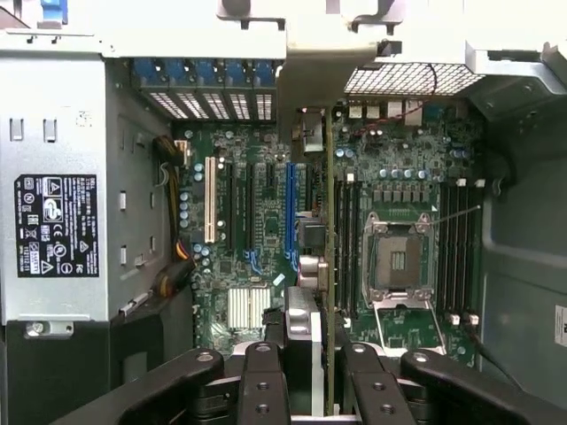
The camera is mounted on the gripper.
Looking through the camera, the point at column 320, row 391 is about eleven centimetres away.
The distance from the camera to the point at column 89, row 305 comes out to twenty-two centimetres.
The depth of the point at column 314, row 359 is eleven centimetres.
From the viewpoint, the point at column 437, row 119 is farther than the point at column 561, row 97 by approximately thirteen centimetres.
A straight line from the point at column 89, row 305 to the point at column 35, row 405 would be seven centimetres long.
Along the camera's viewing axis, the point at column 35, row 405 is twenty-two centimetres out.
